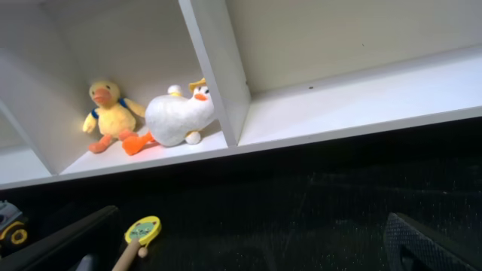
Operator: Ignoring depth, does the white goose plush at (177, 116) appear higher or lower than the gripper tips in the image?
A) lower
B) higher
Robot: B) higher
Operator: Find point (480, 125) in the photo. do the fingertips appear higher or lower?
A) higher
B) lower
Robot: B) lower
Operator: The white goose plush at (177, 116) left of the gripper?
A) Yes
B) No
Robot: A) Yes
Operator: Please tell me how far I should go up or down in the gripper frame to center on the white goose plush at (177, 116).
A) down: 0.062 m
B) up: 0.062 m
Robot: A) down: 0.062 m
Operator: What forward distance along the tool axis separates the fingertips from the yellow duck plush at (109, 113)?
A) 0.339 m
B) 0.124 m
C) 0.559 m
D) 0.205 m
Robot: A) 0.339 m
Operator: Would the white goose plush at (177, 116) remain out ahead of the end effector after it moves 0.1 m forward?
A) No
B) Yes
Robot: B) Yes
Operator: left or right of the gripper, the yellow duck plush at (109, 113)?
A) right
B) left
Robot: B) left
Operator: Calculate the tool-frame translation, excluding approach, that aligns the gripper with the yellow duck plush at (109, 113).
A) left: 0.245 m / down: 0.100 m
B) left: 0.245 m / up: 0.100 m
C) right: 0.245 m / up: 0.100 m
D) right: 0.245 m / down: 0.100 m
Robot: A) left: 0.245 m / down: 0.100 m
